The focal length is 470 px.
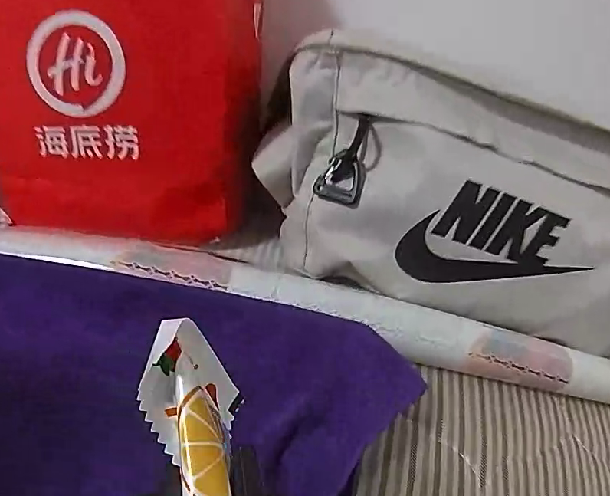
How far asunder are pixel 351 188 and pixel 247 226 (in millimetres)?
122

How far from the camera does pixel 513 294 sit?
0.990 ft

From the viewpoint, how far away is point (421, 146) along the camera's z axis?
30.1 centimetres

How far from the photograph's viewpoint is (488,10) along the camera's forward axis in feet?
1.190

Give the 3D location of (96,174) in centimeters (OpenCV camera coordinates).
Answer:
(-16.5, -6.5, 35.4)

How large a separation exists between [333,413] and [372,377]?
0.029 meters

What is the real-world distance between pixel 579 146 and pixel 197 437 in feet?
1.050

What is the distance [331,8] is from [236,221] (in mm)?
210

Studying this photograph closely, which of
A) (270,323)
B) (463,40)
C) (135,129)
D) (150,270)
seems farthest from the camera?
(463,40)

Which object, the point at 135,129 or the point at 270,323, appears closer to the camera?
the point at 270,323

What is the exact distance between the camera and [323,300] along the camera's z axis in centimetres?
29.7

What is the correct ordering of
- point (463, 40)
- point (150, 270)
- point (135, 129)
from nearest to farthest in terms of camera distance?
point (150, 270)
point (135, 129)
point (463, 40)

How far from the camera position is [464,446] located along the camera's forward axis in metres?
0.261

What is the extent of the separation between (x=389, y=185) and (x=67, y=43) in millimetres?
250

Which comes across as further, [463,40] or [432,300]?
[463,40]

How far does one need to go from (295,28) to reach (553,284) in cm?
29.4

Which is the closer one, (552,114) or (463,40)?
(552,114)

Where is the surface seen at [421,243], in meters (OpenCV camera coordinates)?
(0.077, -0.005, 0.307)

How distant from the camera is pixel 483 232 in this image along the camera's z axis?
11.73 inches

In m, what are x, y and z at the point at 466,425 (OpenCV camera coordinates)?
(0.107, 0.106, 0.274)

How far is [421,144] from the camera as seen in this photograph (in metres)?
0.301

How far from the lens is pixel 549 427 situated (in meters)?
0.280

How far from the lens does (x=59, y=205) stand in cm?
37.4
